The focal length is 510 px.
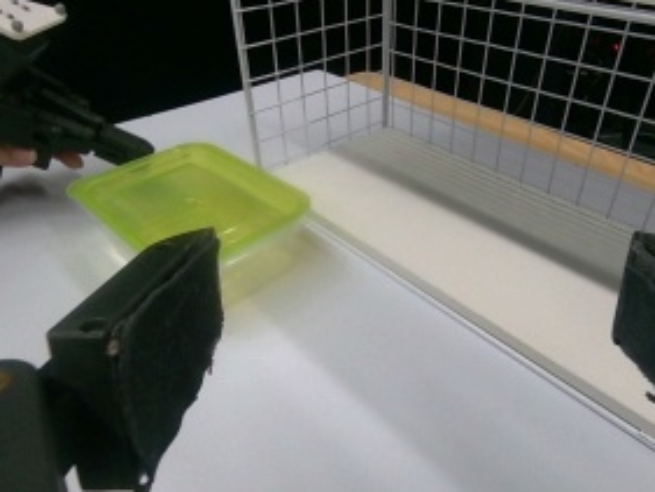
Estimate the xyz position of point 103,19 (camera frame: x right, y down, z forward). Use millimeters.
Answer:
(-361, -368, 842)

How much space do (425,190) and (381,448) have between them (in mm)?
227

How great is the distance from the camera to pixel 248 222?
0.331m

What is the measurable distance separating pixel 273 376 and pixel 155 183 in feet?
0.587

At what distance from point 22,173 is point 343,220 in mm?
324

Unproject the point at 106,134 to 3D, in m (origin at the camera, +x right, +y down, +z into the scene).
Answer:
(-0.167, -0.085, 0.397)

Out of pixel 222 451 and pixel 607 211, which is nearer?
pixel 222 451

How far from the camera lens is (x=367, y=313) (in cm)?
32.1

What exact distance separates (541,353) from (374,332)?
0.318 feet

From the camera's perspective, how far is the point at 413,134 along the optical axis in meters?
0.502

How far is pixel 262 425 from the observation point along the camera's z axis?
26.2cm

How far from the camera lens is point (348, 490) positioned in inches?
9.09

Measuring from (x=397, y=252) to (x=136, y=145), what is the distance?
0.219 meters

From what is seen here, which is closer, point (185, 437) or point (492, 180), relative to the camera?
point (185, 437)

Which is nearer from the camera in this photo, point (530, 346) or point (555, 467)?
point (555, 467)

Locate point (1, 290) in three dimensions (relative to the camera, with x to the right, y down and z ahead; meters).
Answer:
(-0.220, 0.030, 0.361)

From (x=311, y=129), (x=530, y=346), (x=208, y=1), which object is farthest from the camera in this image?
(x=208, y=1)

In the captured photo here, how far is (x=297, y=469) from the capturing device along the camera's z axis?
241 mm

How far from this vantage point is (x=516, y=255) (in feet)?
1.106

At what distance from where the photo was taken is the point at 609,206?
381mm

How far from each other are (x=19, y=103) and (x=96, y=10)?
1.837ft

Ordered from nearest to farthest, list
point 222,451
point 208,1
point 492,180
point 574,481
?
point 574,481 < point 222,451 < point 492,180 < point 208,1

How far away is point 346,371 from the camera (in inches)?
11.22
